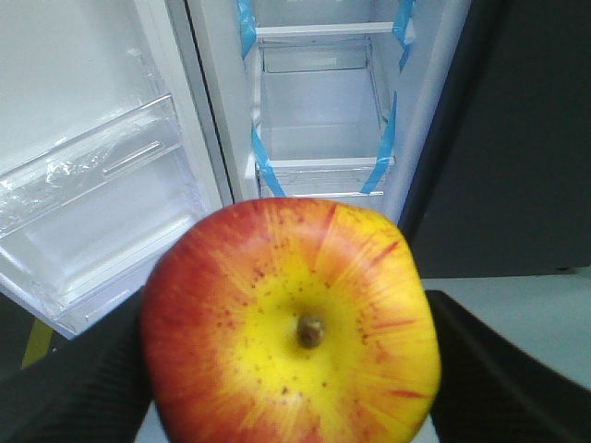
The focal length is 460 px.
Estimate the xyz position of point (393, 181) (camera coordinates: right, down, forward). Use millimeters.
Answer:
(215, -51, 975)

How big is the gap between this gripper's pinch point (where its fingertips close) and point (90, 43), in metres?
0.482

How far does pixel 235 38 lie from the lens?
29.51 inches

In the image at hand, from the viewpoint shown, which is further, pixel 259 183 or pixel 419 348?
pixel 259 183

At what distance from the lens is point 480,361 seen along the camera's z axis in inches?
3.36

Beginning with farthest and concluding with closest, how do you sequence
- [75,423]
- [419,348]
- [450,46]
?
[450,46] > [419,348] > [75,423]

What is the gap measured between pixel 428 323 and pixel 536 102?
673 millimetres

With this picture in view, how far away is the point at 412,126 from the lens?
0.829m

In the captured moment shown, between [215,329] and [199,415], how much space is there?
16 millimetres

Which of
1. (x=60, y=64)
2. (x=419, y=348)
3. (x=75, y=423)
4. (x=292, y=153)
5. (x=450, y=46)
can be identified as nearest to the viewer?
(x=75, y=423)

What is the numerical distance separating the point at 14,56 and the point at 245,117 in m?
0.449

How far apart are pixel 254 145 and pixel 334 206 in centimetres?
85.7

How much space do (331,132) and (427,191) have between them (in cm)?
49.6

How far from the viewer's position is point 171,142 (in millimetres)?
563

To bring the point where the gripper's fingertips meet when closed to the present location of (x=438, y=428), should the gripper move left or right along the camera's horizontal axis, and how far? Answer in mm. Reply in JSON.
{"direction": "right", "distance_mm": 33}

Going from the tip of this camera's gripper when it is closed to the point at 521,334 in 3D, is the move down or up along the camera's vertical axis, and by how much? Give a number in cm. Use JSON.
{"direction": "down", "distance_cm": 28.8}

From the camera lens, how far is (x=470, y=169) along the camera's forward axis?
0.796m

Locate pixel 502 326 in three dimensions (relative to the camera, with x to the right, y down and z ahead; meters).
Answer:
(0.521, 0.303, 1.138)

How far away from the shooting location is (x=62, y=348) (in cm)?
8.3

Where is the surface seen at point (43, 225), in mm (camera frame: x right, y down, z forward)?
(-344, 28, 630)

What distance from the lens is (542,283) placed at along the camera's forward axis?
1.184 m

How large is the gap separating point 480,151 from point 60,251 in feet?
2.247

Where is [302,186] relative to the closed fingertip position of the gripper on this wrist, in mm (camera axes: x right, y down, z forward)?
(19, -71, 898)

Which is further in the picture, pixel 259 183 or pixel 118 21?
pixel 259 183

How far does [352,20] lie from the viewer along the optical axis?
3.841 feet

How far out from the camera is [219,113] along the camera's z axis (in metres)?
0.678

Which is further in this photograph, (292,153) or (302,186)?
(292,153)
